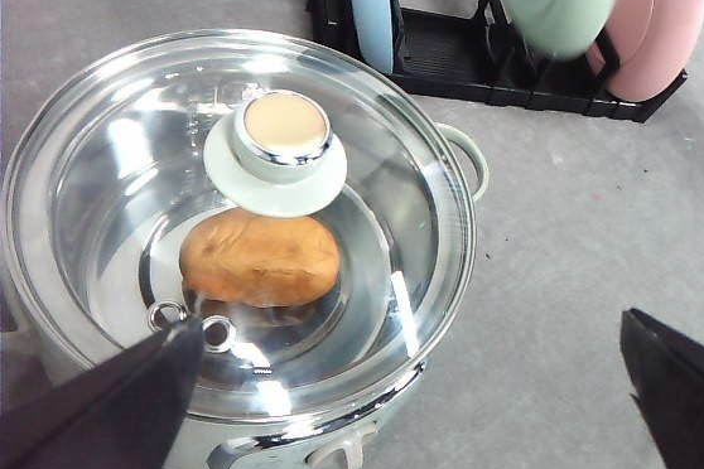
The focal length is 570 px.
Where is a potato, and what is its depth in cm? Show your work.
Pixel: (240, 256)
Edges: (180, 249), (338, 269)
Size in pixels = √((338 − 180)² + (269 − 249)²) = 159 px
Physical size ≈ 9.4 cm
Depth = focal length × physical size ÷ size in pixels = 570 × 9.4 ÷ 159 = 33.7 cm
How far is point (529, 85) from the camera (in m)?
0.63
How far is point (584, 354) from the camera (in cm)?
48.6
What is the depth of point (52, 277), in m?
0.26
